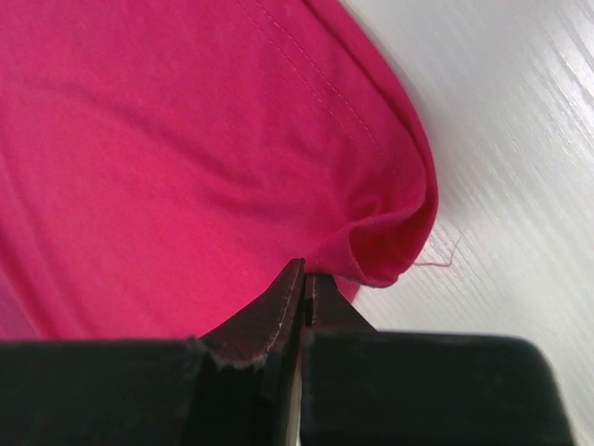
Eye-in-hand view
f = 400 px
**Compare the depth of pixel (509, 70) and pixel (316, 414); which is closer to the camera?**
pixel (316, 414)

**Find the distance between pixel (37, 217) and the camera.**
281 millimetres

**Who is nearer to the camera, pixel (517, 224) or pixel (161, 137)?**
pixel (517, 224)

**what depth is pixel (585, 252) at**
137 millimetres

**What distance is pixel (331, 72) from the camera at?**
148 millimetres

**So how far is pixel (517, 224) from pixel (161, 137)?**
165 millimetres

